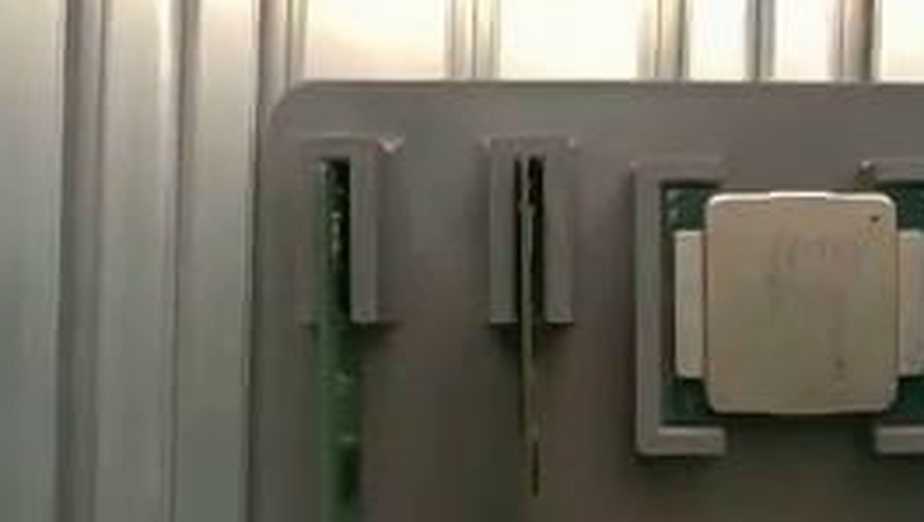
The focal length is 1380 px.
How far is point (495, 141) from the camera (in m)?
0.258
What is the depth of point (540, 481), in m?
0.280
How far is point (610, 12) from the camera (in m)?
0.287
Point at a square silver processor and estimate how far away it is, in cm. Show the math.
Pixel: (803, 268)
Endpoints: (803, 194), (803, 415)
Size in the image = 415 - 194 = 221 px
Real size ≈ 4.3 cm
Depth = focal length · real size / size in the image = 1380 · 4.3 / 221 = 26.9 cm
